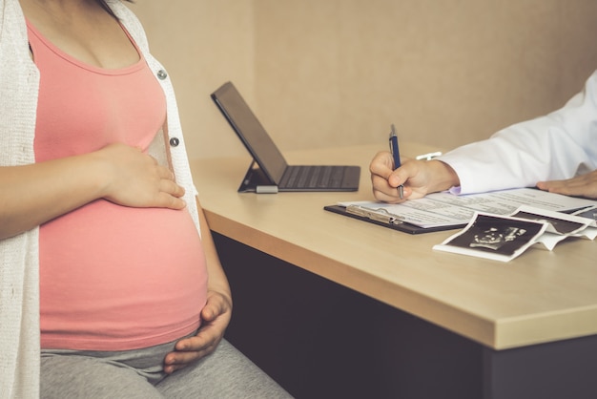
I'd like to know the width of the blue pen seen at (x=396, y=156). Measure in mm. Approx. 13 mm.
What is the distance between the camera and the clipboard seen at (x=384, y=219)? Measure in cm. Approx. 174.9 cm.
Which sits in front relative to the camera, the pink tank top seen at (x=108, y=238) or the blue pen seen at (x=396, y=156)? The pink tank top.
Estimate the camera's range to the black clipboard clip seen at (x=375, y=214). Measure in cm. Approx. 176.4 cm.
